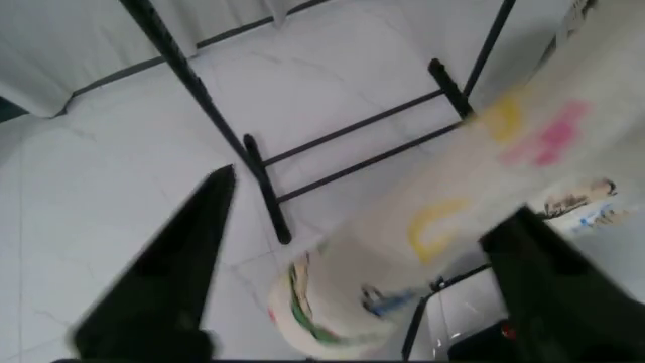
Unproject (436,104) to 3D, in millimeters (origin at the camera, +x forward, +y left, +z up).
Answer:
(1127, -405, 276)

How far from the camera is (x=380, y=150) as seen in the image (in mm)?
1085

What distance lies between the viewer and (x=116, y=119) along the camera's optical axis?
4.062 feet

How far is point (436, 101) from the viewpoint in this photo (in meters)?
1.132

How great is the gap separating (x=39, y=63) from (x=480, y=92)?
1.543 meters

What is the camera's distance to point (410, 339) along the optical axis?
674 mm

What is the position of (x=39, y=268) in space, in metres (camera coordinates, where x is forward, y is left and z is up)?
(1.048, 0.899, -0.270)

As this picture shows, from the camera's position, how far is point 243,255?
1003 millimetres

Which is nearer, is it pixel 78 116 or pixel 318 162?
pixel 318 162

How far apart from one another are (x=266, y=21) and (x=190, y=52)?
32.8cm

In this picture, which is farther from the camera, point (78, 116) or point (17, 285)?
point (78, 116)

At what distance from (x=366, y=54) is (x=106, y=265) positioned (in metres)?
1.151

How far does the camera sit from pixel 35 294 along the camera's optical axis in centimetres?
101.8

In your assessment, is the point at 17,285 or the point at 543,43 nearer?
the point at 17,285

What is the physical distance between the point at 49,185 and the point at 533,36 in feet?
6.021

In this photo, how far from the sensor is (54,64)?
1171mm

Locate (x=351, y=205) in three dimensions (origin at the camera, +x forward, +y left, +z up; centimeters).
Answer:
(102.6, -9.9, -6.5)

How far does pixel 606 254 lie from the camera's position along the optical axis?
35.47 inches

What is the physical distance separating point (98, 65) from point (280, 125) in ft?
2.483

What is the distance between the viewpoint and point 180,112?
122.4 cm

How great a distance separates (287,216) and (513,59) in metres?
0.977
